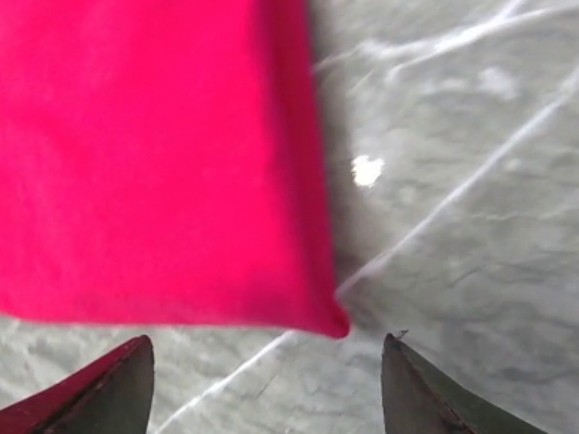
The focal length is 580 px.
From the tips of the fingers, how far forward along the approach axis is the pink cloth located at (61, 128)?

Measured along the approach axis, the fingertips are short of the pink cloth located at (61, 128) by 2.7 in.

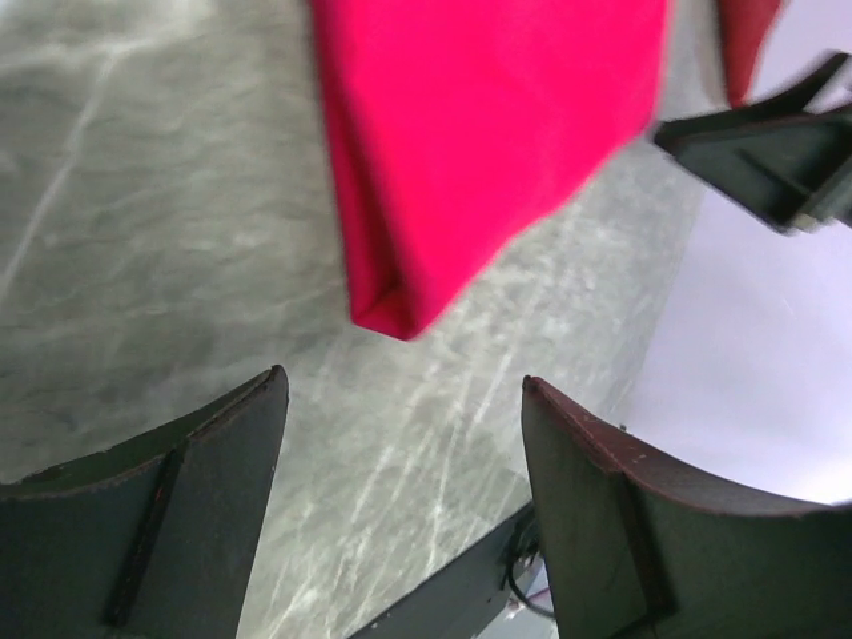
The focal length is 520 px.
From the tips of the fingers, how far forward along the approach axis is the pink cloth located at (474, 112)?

Measured along the approach axis, the fingertips are short of the pink cloth located at (474, 112) by 3.6 in.

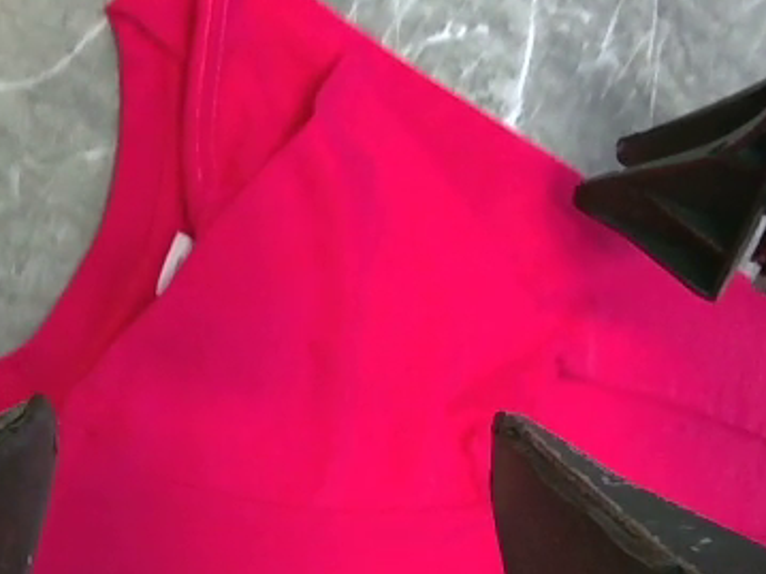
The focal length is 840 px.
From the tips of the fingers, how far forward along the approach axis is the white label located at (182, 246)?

Measured along the approach axis, the fingertips are short of the white label located at (182, 246) by 5.4 in.

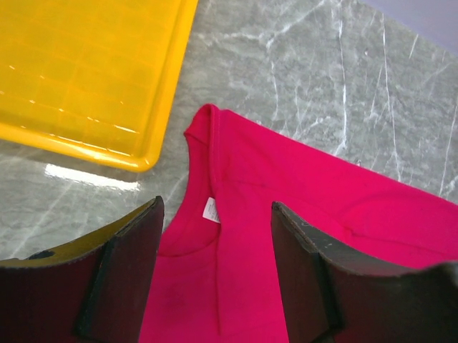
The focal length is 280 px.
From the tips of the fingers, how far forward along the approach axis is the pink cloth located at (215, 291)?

Measured along the approach axis, the fingertips are short of the pink cloth located at (215, 291) by 0.7 in.

